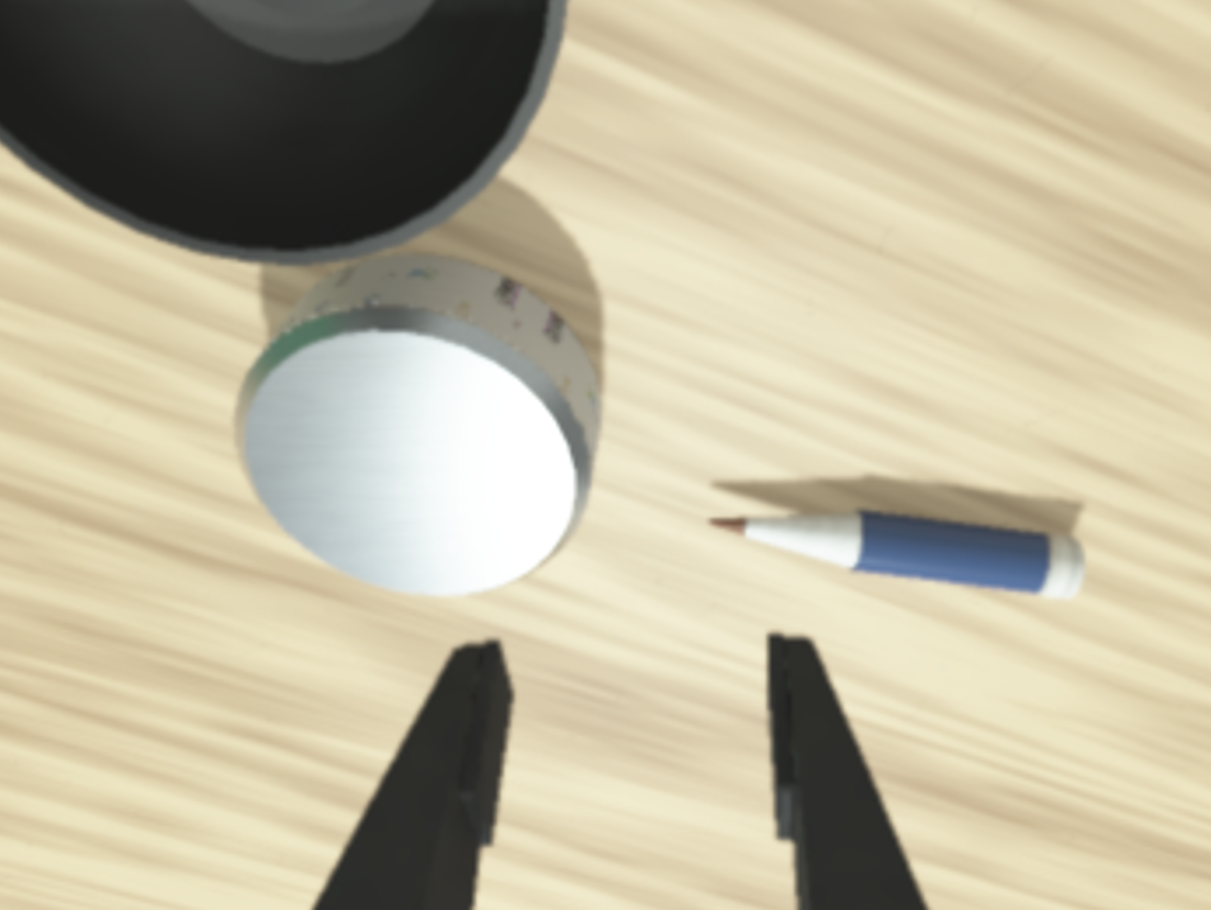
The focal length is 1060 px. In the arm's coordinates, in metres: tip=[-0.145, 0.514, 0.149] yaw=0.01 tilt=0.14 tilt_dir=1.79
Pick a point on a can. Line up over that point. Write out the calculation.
Can: pixel (421, 425)
Spot straight below the gripper: (683, 189)
Offset right in the image ≈ -0.060 m
Offset up in the image ≈ -0.040 m
Image right, in the arm's axes = (cos(yaw), sin(yaw)) = (cos(0.01), sin(0.01)) = (1.000, 0.010)
Image up, in the arm's axes = (-sin(yaw), cos(yaw)) = (-0.010, 1.000)
Move = offset right · image right + offset up · image up = -0.060 · (1.000, 0.010) + (-0.040) · (-0.010, 1.000) = (-0.060, -0.041) m
New position = tip + move = (-0.145, 0.514) + (-0.060, -0.041) = (-0.205, 0.473) m
Distance to move = √((-0.060)² + (-0.041)²) = 0.073 m
Lined up to begin with (within 0.02 m)? 0.073 ≥ 0.02, so no
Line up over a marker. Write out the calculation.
Marker: pixel (929, 547)
Spot straight below the gripper: (683, 189)
Offset right in the image ≈ 0.062 m
Offset up in the image ≈ -0.096 m
Image right, in the arm's axes = (cos(yaw), sin(yaw)) = (cos(0.01), sin(0.01)) = (1.000, 0.010)
Image up, in the arm's axes = (-sin(yaw), cos(yaw)) = (-0.010, 1.000)
Move = offset right · image right + offset up · image up = 0.062 · (1.000, 0.010) + (-0.096) · (-0.010, 1.000) = (0.063, -0.095) m
New position = tip + move = (-0.145, 0.514) + (0.063, -0.095) = (-0.082, 0.419) m
Distance to move = √(0.063² + (-0.095)²) = 0.114 m
Lined up to begin with (within 0.02 m)? 0.114 ≥ 0.02, so no
